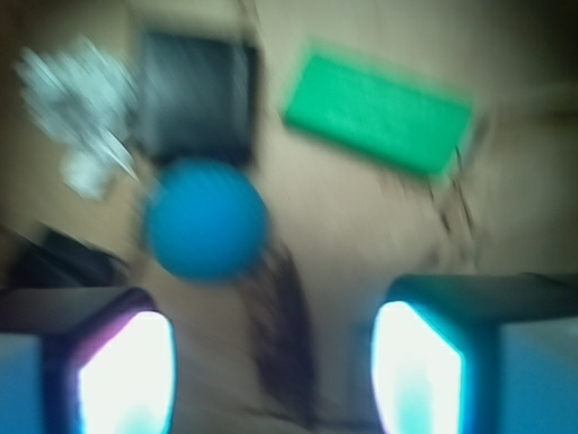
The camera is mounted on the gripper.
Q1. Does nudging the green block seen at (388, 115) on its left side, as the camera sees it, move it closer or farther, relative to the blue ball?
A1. farther

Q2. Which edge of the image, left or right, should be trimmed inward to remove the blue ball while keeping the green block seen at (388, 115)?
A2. left

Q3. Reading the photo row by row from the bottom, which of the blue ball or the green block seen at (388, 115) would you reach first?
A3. the blue ball

